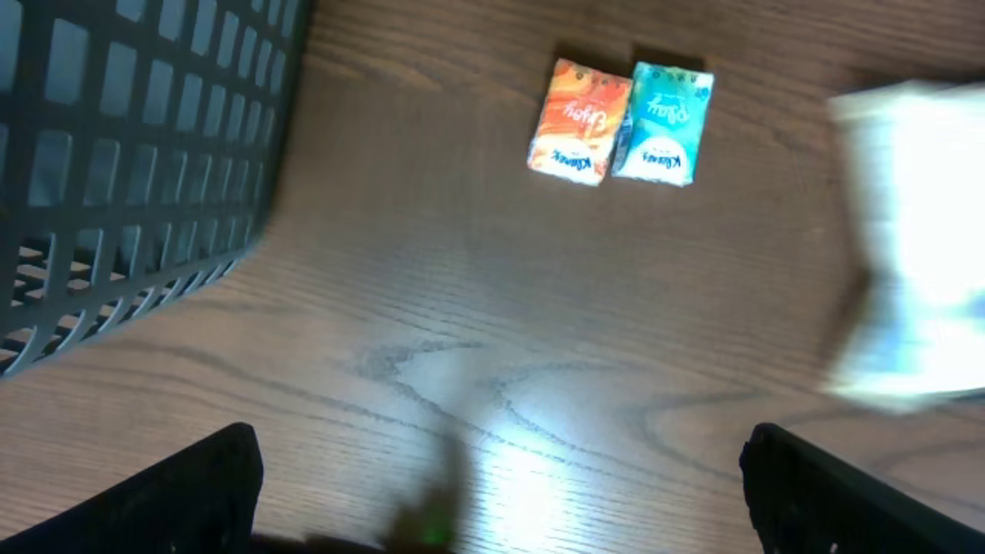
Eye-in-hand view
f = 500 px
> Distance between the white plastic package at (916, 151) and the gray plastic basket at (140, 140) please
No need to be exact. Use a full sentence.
The 3D distance between the white plastic package at (916, 151) and the gray plastic basket at (140, 140) comes to 46 centimetres.
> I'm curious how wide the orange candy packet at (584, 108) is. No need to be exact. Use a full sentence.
Side to side, the width of the orange candy packet at (584, 108) is about 5 centimetres.
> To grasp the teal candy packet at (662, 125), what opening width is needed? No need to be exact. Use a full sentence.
In reality, the teal candy packet at (662, 125) is 5 centimetres wide.
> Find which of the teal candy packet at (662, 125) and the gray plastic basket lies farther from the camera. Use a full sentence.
Between the teal candy packet at (662, 125) and the gray plastic basket, the one lying at greater depth is the teal candy packet.
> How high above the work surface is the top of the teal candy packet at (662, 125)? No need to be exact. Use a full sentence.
Measured up from the work surface, the highest point of the teal candy packet at (662, 125) is at 4 centimetres.
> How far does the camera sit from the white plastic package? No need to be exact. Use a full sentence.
In camera coordinates, the white plastic package has a depth of 35 centimetres.
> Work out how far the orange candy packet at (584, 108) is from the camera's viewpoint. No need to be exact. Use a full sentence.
The scene depth at the orange candy packet at (584, 108) is 33 centimetres.
